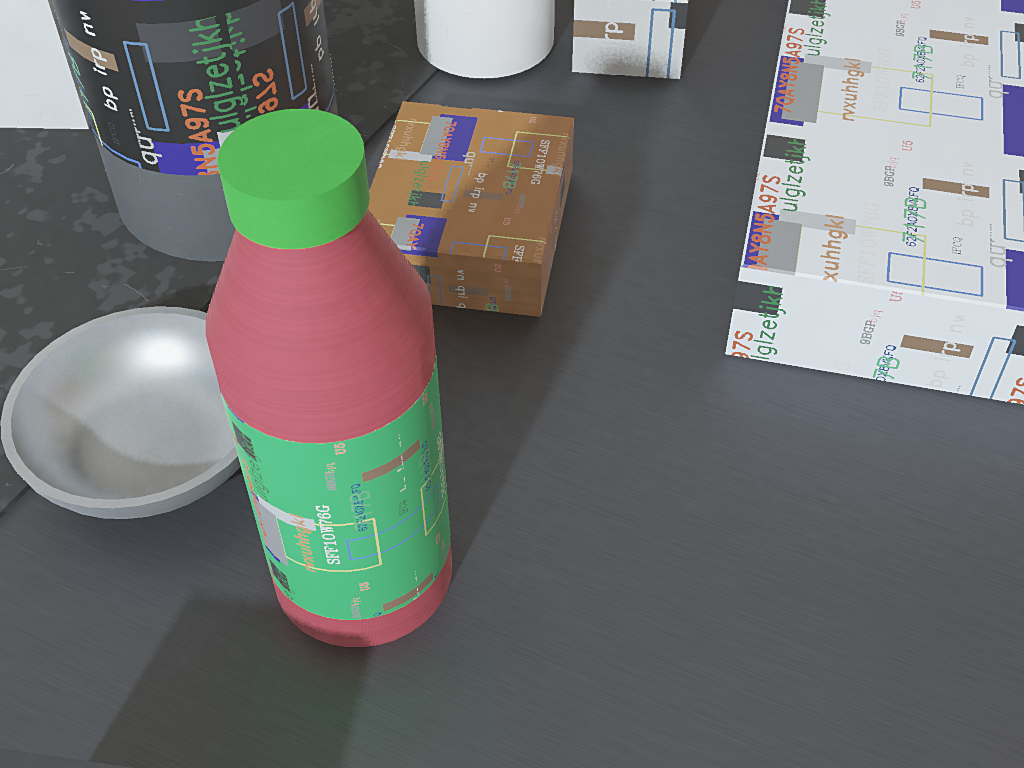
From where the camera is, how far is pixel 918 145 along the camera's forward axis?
440mm

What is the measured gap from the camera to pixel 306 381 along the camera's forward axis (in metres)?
0.277

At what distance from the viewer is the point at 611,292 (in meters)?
0.453

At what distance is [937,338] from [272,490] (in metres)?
0.219

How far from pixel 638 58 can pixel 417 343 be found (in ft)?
0.934

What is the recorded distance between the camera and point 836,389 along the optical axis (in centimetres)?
42.2

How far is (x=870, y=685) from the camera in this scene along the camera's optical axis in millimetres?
350

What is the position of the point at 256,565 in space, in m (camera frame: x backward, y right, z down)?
(-0.378, -0.076, 0.054)

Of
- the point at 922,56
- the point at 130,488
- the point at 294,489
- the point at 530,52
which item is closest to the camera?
the point at 294,489

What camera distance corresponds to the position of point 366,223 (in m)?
0.274

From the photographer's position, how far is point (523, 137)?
469 millimetres

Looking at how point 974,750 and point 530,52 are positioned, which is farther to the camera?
point 530,52

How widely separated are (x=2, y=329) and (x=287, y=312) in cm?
21.4

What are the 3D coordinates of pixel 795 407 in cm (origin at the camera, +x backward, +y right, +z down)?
(-41.7, 9.3, 0.8)

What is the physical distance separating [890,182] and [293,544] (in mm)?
236

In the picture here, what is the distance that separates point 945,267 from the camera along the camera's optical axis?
400mm

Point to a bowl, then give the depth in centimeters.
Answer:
(122, 416), 40.9 centimeters
